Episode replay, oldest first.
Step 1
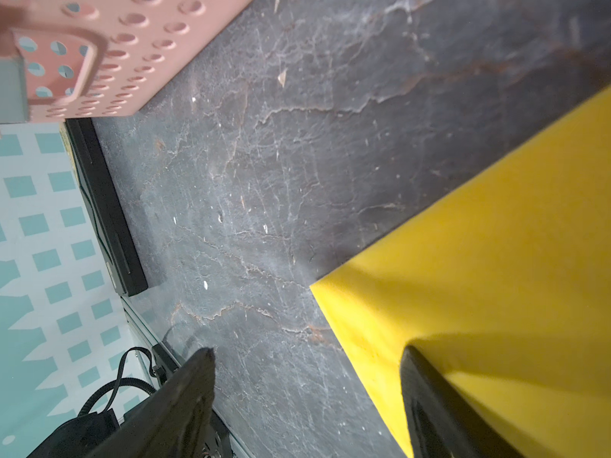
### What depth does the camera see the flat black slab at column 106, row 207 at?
335 millimetres

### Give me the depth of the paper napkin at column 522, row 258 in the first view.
64 millimetres

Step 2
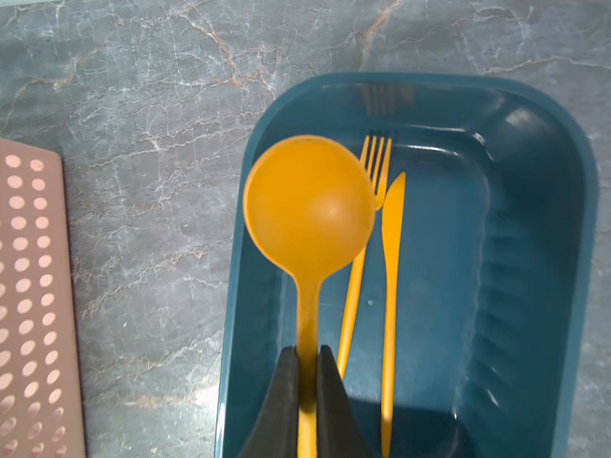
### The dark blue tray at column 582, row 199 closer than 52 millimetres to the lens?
nope

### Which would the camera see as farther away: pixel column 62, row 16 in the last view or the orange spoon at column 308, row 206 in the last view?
pixel column 62, row 16 in the last view

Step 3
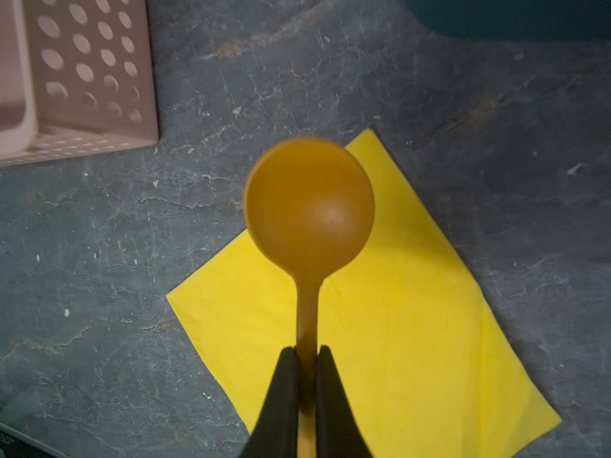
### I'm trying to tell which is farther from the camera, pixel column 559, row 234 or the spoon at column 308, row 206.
pixel column 559, row 234

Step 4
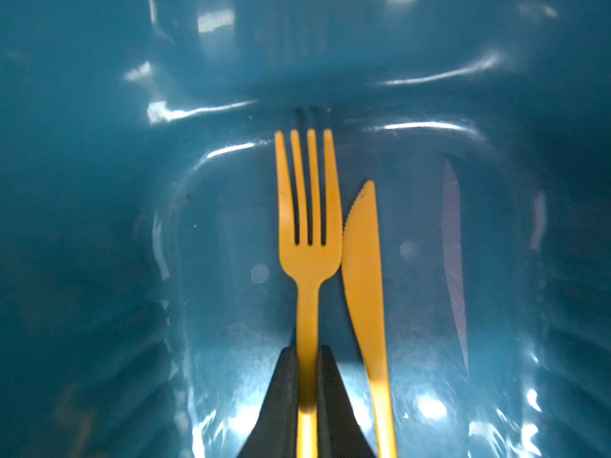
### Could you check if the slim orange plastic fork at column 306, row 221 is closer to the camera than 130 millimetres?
yep

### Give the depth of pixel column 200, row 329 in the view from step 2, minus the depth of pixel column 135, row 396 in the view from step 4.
127 millimetres

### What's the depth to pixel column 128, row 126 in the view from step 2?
221 millimetres

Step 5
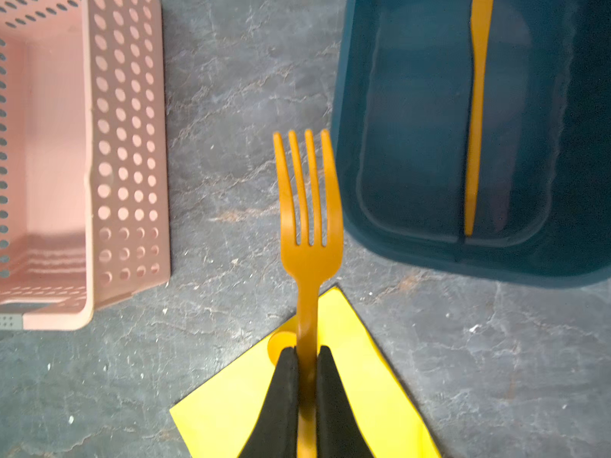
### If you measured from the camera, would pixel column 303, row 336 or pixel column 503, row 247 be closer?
pixel column 303, row 336

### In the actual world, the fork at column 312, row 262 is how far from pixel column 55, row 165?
354 millimetres

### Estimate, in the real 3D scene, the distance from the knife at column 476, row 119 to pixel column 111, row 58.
279 millimetres

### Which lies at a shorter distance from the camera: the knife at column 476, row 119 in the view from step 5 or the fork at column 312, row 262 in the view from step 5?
the fork

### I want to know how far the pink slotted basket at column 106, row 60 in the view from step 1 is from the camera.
114 millimetres

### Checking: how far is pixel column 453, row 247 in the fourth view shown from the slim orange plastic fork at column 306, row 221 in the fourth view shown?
53 millimetres

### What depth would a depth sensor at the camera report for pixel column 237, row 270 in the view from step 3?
196 millimetres

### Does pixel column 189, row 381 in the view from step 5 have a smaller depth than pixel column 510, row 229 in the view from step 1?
nope

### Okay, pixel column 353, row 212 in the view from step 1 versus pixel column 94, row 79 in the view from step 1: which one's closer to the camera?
pixel column 353, row 212 in the view from step 1

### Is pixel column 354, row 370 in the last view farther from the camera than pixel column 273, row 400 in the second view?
yep

